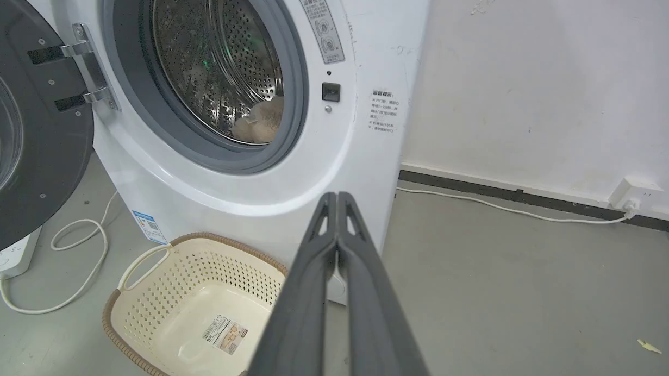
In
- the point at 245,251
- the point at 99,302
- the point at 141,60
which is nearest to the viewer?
the point at 141,60

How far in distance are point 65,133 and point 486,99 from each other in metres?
0.93

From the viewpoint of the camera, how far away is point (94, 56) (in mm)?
405

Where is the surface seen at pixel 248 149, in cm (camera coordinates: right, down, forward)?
(-16.6, -7.4, 50.9)

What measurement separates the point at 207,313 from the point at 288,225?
1.033ft

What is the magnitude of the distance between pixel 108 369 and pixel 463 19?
1.09m

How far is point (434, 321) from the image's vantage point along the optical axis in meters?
0.59

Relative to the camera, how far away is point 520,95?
70.5cm

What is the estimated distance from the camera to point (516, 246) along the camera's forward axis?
751mm

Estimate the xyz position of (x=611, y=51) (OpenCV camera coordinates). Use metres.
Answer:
(0.644, -0.316, 0.591)

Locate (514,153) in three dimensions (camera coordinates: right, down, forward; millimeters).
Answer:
(535, -103, 797)

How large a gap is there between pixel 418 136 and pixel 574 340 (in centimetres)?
62.8

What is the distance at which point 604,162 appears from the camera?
73.6 cm

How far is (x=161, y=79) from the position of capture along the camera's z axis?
478 mm

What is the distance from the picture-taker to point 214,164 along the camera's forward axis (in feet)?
1.54

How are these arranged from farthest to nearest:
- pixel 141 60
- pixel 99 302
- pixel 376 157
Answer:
pixel 99 302 > pixel 141 60 > pixel 376 157

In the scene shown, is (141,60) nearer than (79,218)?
Yes

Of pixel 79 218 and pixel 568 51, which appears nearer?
pixel 568 51

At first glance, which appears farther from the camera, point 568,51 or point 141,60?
point 568,51

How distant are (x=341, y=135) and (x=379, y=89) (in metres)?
0.09

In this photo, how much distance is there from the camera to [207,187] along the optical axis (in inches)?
20.26

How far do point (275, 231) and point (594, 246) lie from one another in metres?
0.89

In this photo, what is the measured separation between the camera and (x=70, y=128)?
412 mm
